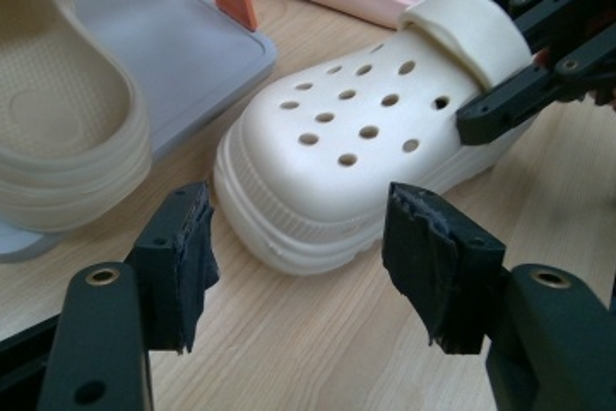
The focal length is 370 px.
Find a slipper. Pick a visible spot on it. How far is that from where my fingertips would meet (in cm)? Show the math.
Where the fingertips would meet: at (295, 212), depth ≈ 11.2 cm
Slipper: at (343, 131), depth ≈ 16.9 cm
Ahead = object depth - fingertip depth = 16.9 - 11.2 = 5.7 cm
Right of the fingertips ≈ 2.7 cm
Down from the fingertips ≈ -3.6 cm
Total distance = √(ahead² + right² + down²) = √(5.7² + 2.7² + (-3.6)²) = 7.3 cm
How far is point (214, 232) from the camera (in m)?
0.215
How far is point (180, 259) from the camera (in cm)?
7.7
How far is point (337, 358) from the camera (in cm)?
19.7
